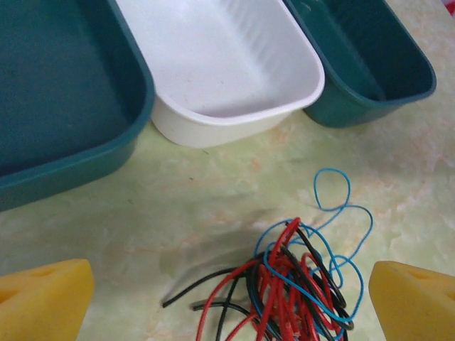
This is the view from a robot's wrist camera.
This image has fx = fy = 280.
**Question:** If you cut the photo in half but wanted to keep the part of the teal tray near 78,90, which half would you throw away, left or right?
**Answer:** right

**Question:** To push the teal tray near 78,90 off the farther of the photo's left and right edges, which side of it do I poke, left or right?
**Answer:** left

